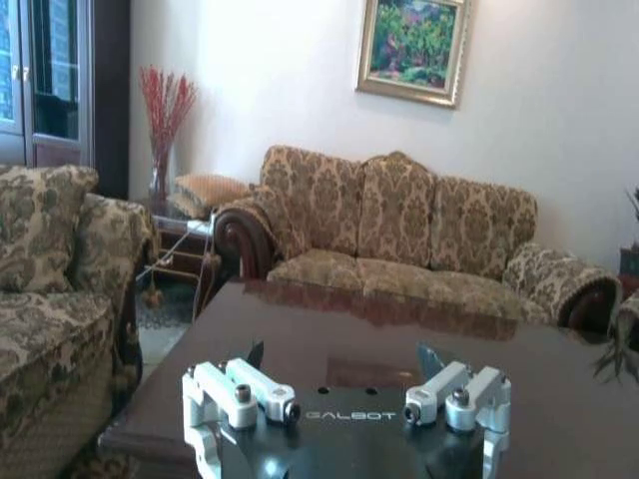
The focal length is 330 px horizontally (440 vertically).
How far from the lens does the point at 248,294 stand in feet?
3.974

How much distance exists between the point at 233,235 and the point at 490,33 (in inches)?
86.94

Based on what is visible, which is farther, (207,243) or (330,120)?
(330,120)

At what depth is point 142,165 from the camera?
262.5 cm

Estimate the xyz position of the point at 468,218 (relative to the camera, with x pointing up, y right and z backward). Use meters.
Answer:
(0.125, 1.040, -2.266)

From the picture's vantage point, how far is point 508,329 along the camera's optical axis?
1.273m

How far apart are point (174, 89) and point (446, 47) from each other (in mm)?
2101

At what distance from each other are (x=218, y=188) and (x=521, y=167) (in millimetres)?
2310

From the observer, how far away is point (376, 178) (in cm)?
232.4

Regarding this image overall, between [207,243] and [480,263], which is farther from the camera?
[480,263]

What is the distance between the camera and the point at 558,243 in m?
2.554

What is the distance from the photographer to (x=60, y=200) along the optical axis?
1.177 metres

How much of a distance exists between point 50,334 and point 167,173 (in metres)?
1.694

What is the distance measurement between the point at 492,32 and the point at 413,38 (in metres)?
0.600

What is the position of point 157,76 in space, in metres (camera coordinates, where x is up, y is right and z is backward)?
(0.900, -1.186, -2.342)

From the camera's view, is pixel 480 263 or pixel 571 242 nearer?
pixel 480 263

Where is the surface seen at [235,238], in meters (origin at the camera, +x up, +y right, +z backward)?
(0.016, -0.466, -1.758)

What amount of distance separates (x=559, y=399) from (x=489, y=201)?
1.618 metres

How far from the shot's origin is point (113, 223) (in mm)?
1245

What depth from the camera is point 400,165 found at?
2352 millimetres

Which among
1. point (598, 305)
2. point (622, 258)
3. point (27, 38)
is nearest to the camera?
point (598, 305)

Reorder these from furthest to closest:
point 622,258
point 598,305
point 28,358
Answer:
point 622,258, point 598,305, point 28,358

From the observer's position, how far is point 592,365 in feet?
3.537
